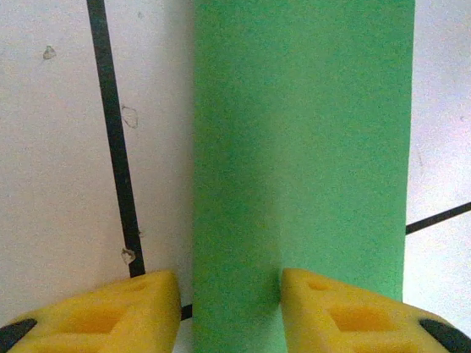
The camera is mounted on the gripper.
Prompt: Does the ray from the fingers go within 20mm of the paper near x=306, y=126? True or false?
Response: false

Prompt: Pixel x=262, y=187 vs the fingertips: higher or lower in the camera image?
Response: higher

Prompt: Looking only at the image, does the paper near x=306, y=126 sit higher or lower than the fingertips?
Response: higher

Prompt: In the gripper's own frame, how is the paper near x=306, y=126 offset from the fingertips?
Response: 24mm to the right; 38mm up; 25mm forward

